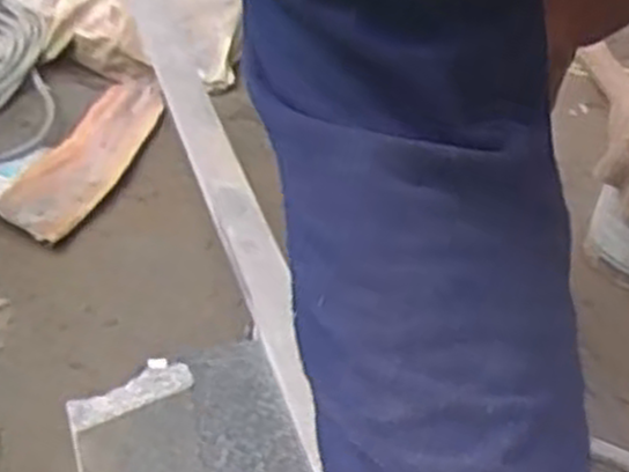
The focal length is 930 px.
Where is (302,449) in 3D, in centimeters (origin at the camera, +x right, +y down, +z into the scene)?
(-0.9, 14.8, 63.3)

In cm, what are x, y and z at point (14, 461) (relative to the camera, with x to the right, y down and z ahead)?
(-28.8, 21.6, 88.6)

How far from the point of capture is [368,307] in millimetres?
274

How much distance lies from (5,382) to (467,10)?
81.8cm

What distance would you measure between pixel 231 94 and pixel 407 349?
1272 mm

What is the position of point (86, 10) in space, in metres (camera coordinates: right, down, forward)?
(-0.354, -0.346, 1.509)

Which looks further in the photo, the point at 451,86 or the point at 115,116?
the point at 115,116

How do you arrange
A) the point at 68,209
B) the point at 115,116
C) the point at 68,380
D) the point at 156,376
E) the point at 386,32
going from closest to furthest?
the point at 386,32 → the point at 156,376 → the point at 68,380 → the point at 68,209 → the point at 115,116

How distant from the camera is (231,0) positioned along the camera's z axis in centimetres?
156.8

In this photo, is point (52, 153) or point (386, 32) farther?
point (52, 153)

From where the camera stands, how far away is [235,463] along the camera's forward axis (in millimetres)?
632

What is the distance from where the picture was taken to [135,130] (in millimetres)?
1392

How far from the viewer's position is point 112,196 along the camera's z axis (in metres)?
1.274

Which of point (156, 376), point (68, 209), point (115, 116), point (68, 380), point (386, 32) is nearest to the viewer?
point (386, 32)

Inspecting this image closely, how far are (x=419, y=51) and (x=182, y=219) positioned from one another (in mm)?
980

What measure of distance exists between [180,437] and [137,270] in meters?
0.699

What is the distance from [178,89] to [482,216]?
0.813 m

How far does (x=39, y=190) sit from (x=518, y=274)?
107.0 centimetres

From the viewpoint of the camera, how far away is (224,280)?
3.713 ft

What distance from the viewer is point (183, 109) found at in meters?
1.016

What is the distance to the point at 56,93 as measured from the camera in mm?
1479

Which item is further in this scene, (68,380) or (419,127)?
(68,380)

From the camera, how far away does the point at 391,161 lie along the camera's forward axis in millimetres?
272
